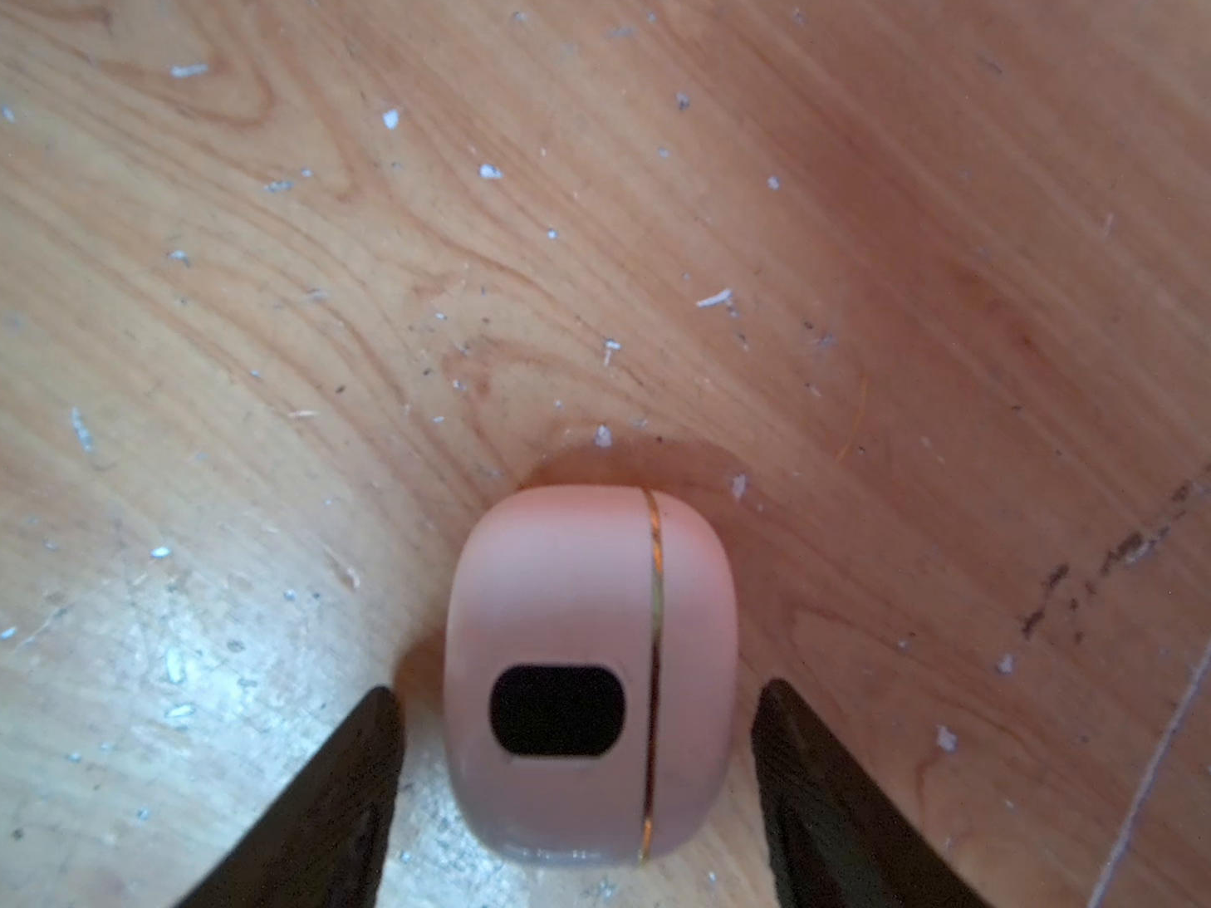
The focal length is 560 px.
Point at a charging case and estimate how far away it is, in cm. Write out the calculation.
Position in the image: (591, 632)
Endpoints: (444, 674), (735, 674)
Size in the image = 735 - 444 = 291 px
Real size ≈ 4.2 cm
Distance from the camera = focal length * real size / size in the image = 560 * 4.2 / 291 = 8.1 cm
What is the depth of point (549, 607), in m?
0.078
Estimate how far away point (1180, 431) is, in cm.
11.5
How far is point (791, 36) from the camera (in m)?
0.105
